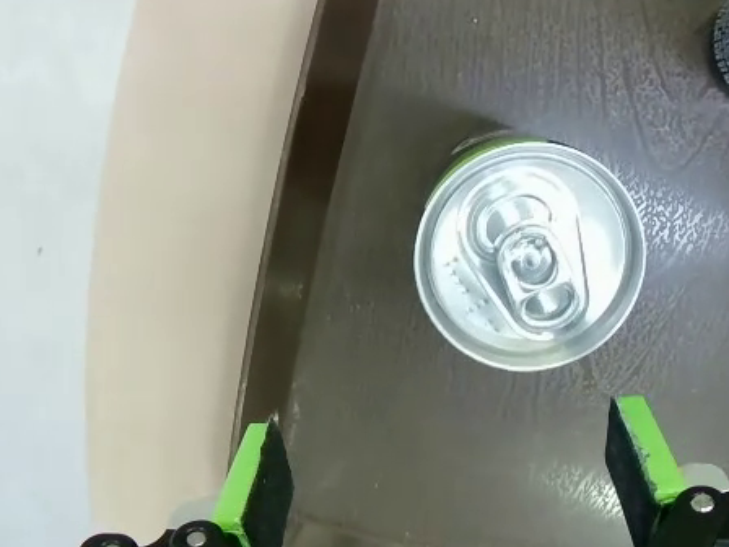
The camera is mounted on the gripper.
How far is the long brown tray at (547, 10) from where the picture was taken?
213 millimetres.
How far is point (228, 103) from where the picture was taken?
242 millimetres.
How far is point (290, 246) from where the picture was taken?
240 millimetres.
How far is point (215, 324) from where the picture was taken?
270 millimetres.
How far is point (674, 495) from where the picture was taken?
90 millimetres.
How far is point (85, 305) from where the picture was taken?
279 millimetres.
